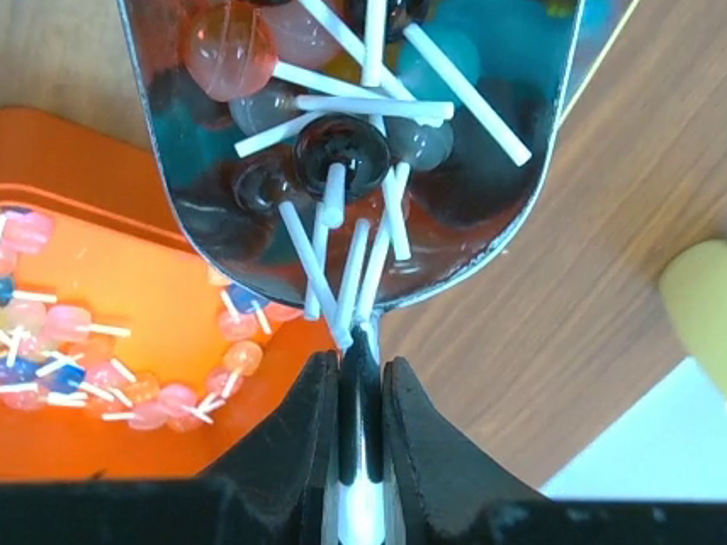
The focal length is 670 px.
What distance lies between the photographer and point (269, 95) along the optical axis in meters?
0.121

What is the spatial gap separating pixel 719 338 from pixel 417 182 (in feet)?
1.240

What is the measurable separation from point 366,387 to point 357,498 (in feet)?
0.069

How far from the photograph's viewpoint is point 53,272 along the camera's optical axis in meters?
0.327

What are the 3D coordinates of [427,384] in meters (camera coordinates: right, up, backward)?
(0.047, -0.083, -0.494)

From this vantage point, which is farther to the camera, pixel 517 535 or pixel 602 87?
pixel 602 87

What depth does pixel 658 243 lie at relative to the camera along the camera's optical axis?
0.454 meters

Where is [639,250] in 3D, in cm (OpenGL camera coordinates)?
(18.9, 1.5, -45.4)

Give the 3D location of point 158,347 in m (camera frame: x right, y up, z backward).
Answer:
(-0.117, -0.043, -0.383)

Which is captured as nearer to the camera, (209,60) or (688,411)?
(209,60)

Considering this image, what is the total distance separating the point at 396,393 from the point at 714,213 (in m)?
0.412

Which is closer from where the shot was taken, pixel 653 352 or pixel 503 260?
pixel 503 260

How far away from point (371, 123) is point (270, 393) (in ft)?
0.970

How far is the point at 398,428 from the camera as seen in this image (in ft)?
0.321

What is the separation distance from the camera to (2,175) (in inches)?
9.43

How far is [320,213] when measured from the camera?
0.383 ft

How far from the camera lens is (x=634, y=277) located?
474 millimetres

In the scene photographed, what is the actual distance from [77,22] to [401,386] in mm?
212

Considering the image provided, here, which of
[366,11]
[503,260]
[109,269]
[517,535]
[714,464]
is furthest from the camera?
[714,464]

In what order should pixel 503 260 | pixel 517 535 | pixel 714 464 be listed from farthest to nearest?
1. pixel 714 464
2. pixel 503 260
3. pixel 517 535

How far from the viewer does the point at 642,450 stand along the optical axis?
613 millimetres

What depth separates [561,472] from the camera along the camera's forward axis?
0.683 meters

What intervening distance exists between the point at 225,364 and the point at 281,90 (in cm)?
30.6
